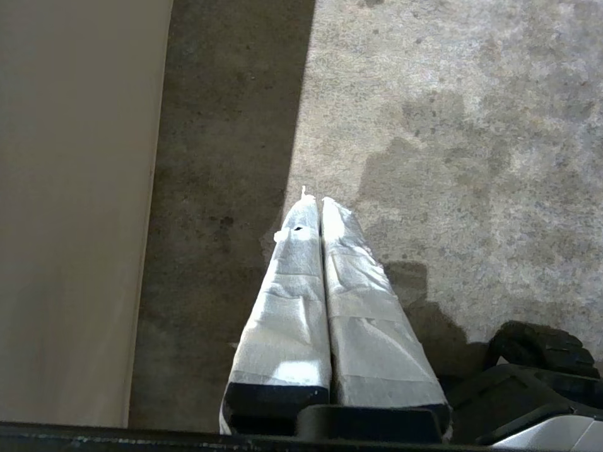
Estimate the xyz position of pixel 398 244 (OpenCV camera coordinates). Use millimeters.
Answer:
(129, 25, 555)

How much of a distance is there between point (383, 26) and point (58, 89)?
1.450 feet

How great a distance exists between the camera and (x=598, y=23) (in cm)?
52.5

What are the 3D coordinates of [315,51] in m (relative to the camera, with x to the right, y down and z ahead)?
(0.016, -0.217, 0.513)

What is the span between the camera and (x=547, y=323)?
58.2 centimetres

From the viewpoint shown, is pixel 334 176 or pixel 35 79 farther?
pixel 334 176

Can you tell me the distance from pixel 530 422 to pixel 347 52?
17.04 inches

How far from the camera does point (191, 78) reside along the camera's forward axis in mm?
509

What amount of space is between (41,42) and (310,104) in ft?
1.29

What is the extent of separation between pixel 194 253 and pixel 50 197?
1.222ft

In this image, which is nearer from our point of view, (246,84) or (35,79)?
(35,79)

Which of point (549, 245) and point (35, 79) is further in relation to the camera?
point (549, 245)

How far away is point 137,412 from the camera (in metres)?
0.57

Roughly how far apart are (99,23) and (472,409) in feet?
1.33

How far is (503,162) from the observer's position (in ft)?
1.79

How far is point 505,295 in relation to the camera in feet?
1.88

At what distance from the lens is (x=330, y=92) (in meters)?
0.52

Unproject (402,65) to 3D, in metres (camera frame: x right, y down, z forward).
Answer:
(0.124, -0.200, 0.521)

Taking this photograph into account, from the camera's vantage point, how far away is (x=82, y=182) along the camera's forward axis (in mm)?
204

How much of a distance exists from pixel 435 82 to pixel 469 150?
96 mm

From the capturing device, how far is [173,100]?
1.675ft
